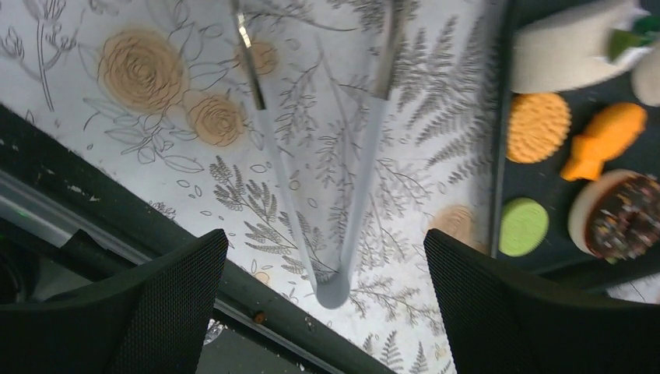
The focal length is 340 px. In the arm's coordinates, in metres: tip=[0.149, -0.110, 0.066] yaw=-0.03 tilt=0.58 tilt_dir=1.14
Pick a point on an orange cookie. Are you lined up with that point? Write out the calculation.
Orange cookie: pixel (539, 118)
Going straight down, the gripper lands at: (303, 188)
Offset right in the picture ≈ 0.152 m
Offset up in the picture ≈ 0.041 m
Picture right, in the arm's axes = (cos(yaw), sin(yaw)) = (cos(-0.03), sin(-0.03)) = (1.000, -0.030)
Picture up, in the arm's axes = (-sin(yaw), cos(yaw)) = (0.030, 1.000)
Move = offset right × picture right + offset up × picture up = 0.152 × (1.000, -0.030) + 0.041 × (0.030, 1.000) = (0.153, 0.036) m
New position = tip + move = (0.149, -0.110) + (0.153, 0.036) = (0.302, -0.074) m
Length of the move = √(0.153² + 0.036²) = 0.157 m
Lined up (within 0.02 m)? 0.157 ≥ 0.02, so no
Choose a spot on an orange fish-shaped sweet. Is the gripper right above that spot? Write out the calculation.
Orange fish-shaped sweet: pixel (615, 128)
Going straight down, the gripper lands at: (303, 188)
Offset right in the picture ≈ 0.210 m
Offset up in the picture ≈ 0.033 m
Picture right, in the arm's axes = (cos(yaw), sin(yaw)) = (cos(-0.03), sin(-0.03)) = (1.000, -0.030)
Picture up, in the arm's axes = (-sin(yaw), cos(yaw)) = (0.030, 1.000)
Move = offset right × picture right + offset up × picture up = 0.210 × (1.000, -0.030) + 0.033 × (0.030, 1.000) = (0.211, 0.027) m
New position = tip + move = (0.149, -0.110) + (0.211, 0.027) = (0.360, -0.083) m
Length of the move = √(0.211² + 0.027²) = 0.213 m
Lined up (within 0.02 m)? 0.213 ≥ 0.02, so no
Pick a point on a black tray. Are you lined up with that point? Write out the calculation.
Black tray: pixel (557, 261)
Going straight down, the gripper lands at: (303, 188)
Offset right in the picture ≈ 0.211 m
Offset up in the picture ≈ -0.080 m
Picture right, in the arm's axes = (cos(yaw), sin(yaw)) = (cos(-0.03), sin(-0.03)) = (1.000, -0.030)
Picture up, in the arm's axes = (-sin(yaw), cos(yaw)) = (0.030, 1.000)
Move = offset right × picture right + offset up × picture up = 0.211 × (1.000, -0.030) + (-0.080) × (0.030, 1.000) = (0.209, -0.086) m
New position = tip + move = (0.149, -0.110) + (0.209, -0.086) = (0.358, -0.196) m
Length of the move = √(0.209² + (-0.086)²) = 0.226 m
Lined up (within 0.02 m)? 0.226 ≥ 0.02, so no
